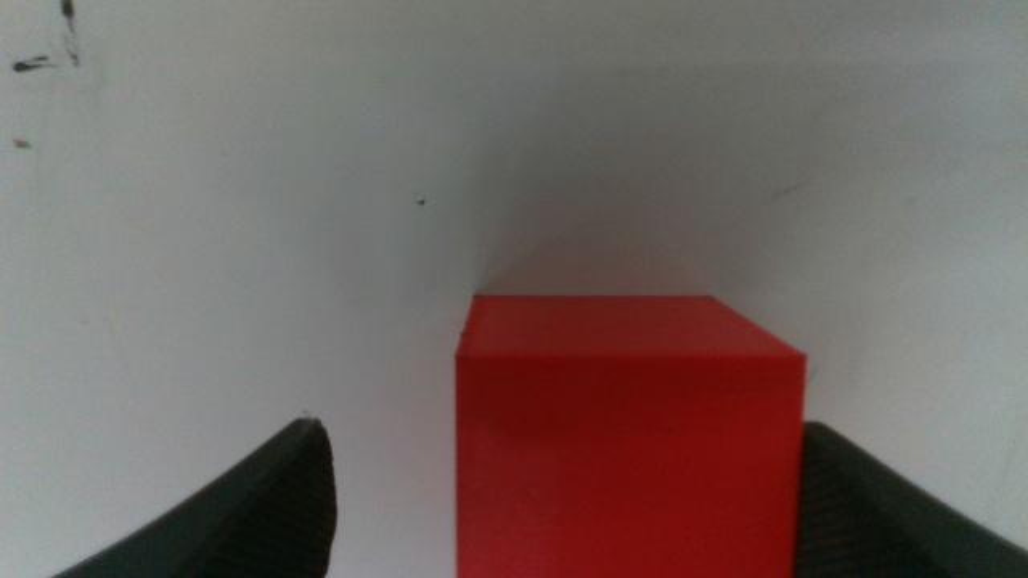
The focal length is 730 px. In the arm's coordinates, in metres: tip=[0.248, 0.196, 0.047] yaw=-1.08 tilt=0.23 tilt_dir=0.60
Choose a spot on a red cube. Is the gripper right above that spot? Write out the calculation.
Red cube: at (625, 434)
Going straight down, the gripper lands at: (554, 481)
Offset right in the image ≈ 0.010 m
Offset up in the image ≈ 0.010 m
Image right, in the arm's axes = (cos(yaw), sin(yaw)) = (cos(-1.08), sin(-1.08)) = (0.471, -0.882)
Image up, in the arm's axes = (-sin(yaw), cos(yaw)) = (0.882, 0.471)
Move = offset right × image right + offset up × image up = 0.010 × (0.471, -0.882) + 0.010 × (0.882, 0.471) = (0.014, -0.004) m
Goal = tip + move = (0.248, 0.196) + (0.014, -0.004) = (0.262, 0.192) m
Distance to move = √(0.014² + (-0.004)²) = 0.015 m
Lined up (within 0.02 m)? 0.015 < 0.02, so yes
